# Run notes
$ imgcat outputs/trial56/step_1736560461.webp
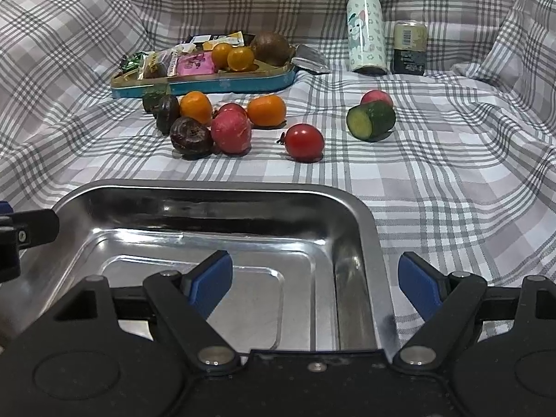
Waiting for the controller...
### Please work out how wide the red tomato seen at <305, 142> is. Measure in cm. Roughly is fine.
4 cm.

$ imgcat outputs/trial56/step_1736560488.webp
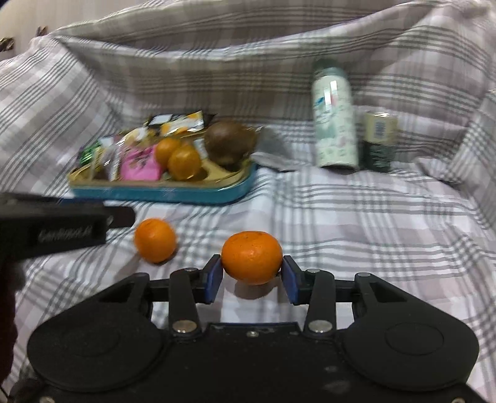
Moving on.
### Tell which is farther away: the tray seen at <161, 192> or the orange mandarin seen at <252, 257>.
The tray.

